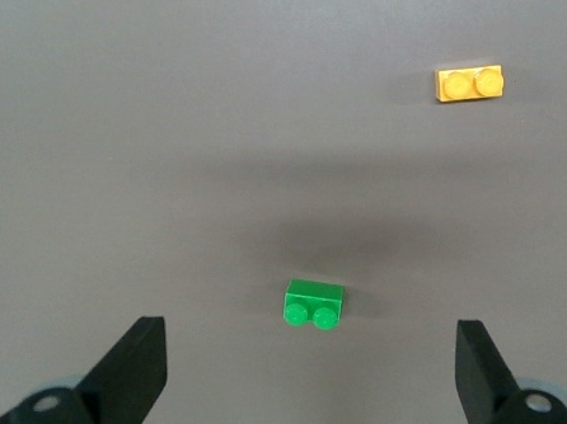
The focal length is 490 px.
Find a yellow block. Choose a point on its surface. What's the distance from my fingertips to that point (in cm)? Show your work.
Where the fingertips would meet: at (313, 329), depth: about 16.4 cm
Yellow block: at (483, 81), depth: about 48.0 cm
Ahead = object depth - fingertip depth = 48.0 - 16.4 = 31.6 cm
Right of the fingertips: about 14.6 cm
Down from the fingertips: about -12.3 cm
Distance = sqrt(ahead^2 + right^2 + down^2) = sqrt(31.6^2 + 14.6^2 + (-12.3)^2) = 36.9 cm
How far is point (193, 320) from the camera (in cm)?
59.4
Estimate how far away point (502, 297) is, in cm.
57.4
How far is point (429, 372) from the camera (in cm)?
59.6
